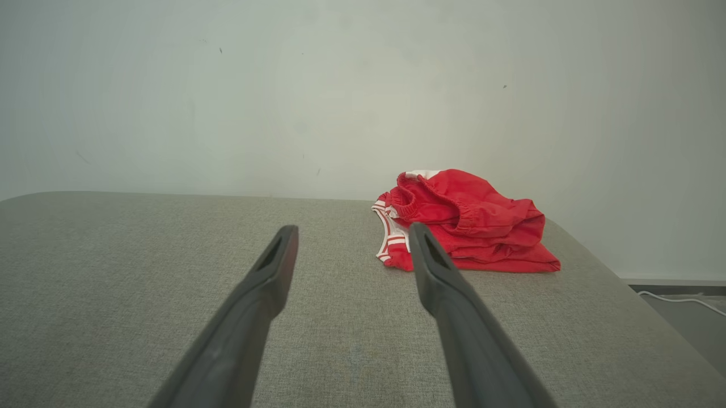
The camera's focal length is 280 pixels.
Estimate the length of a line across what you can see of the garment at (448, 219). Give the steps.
Real size ≈ 19.9 cm
Opposite edges: (381, 219), (544, 221)
Size in the image = √((544 - 381)² + (221 - 219)²) = 163 px
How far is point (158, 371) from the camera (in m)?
0.203
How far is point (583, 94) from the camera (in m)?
0.520
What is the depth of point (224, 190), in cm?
61.8
